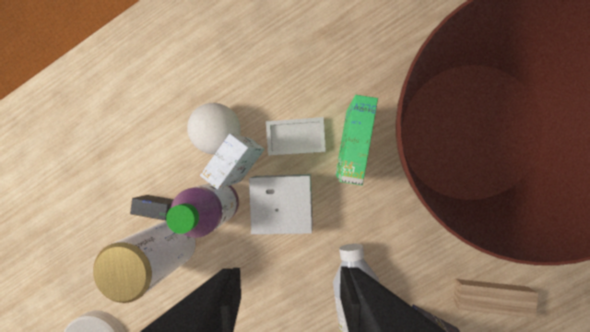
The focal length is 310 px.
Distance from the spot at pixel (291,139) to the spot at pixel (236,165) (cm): 11 cm
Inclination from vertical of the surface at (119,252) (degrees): 89°
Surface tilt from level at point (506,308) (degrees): 0°
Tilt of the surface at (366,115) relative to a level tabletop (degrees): 0°
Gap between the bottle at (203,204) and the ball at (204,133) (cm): 4 cm
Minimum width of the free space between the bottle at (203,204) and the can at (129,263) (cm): 3 cm
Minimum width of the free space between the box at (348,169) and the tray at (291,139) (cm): 2 cm
